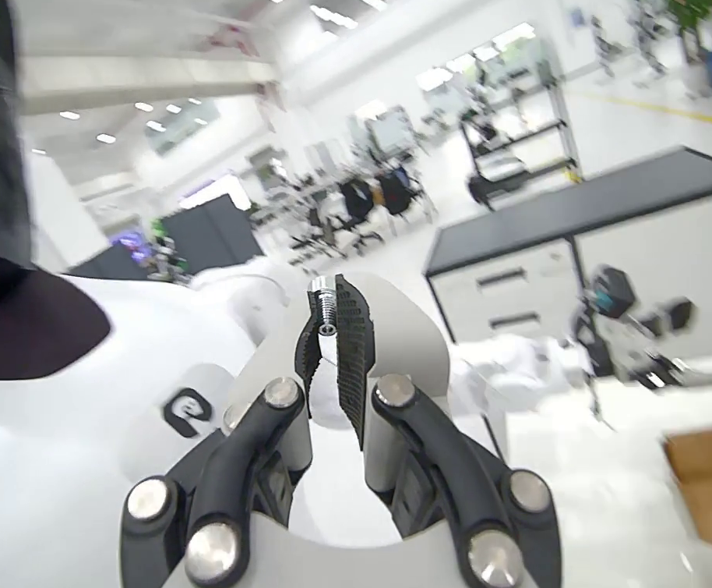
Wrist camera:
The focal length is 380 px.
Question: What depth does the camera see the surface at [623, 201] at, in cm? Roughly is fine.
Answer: 85 centimetres

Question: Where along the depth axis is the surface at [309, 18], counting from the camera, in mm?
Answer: 6230 millimetres

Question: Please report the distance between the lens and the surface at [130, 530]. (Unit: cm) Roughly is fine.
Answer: 6 centimetres

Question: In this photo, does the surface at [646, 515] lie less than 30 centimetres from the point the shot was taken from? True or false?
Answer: False

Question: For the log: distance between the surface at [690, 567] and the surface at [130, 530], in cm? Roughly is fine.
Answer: 57 centimetres

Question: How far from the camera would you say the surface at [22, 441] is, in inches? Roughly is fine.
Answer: 8 inches

